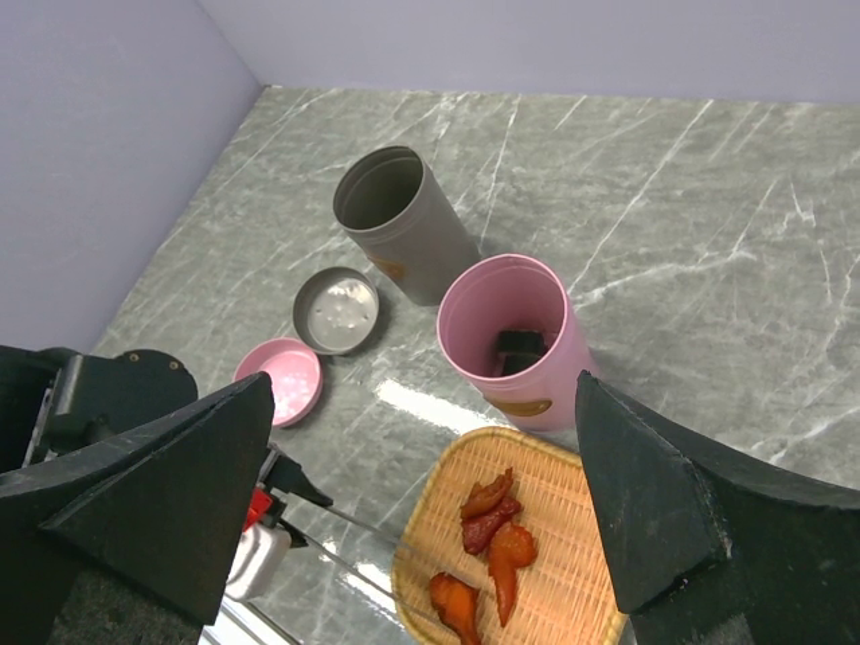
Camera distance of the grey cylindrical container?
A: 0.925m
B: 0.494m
B: 0.494m
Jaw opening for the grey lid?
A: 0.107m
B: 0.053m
A: 0.107m
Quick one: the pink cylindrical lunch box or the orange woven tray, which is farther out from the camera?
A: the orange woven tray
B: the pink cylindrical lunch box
B: the pink cylindrical lunch box
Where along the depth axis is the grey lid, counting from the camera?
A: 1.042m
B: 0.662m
B: 0.662m
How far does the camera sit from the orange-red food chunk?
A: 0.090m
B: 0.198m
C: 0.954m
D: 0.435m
D: 0.435m
